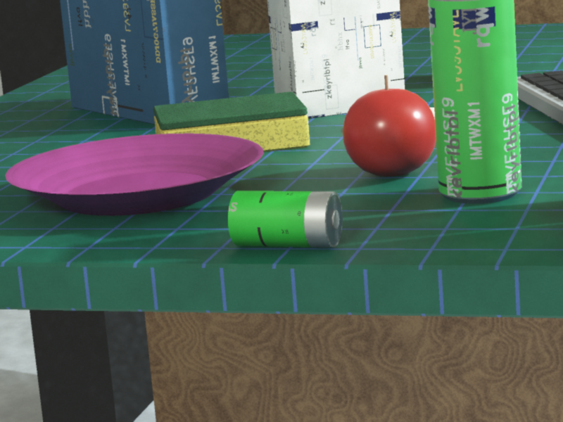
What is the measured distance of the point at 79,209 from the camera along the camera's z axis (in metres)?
1.10

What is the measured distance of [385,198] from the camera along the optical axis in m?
1.09

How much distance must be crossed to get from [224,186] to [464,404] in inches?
31.47

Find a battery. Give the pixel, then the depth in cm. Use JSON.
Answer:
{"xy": [285, 219], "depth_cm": 97.9}

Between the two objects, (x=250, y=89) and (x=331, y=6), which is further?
(x=250, y=89)

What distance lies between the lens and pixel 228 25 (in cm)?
184.2

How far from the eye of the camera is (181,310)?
3.241 feet

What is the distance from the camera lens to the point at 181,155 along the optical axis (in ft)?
3.96

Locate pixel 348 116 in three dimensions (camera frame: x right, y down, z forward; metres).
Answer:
(0.045, -0.064, 1.139)

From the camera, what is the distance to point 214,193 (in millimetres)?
1143

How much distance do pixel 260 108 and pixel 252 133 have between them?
2.3 cm

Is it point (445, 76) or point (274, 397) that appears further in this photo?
point (274, 397)

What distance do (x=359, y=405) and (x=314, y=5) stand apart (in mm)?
697

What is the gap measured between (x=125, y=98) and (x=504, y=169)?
45.7 centimetres

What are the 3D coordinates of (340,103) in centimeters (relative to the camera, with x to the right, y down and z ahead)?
(4.8, -8.7, 136.6)

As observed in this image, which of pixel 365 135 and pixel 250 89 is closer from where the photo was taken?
pixel 365 135

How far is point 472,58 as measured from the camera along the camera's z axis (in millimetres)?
1033

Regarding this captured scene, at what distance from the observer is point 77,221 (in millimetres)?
1097
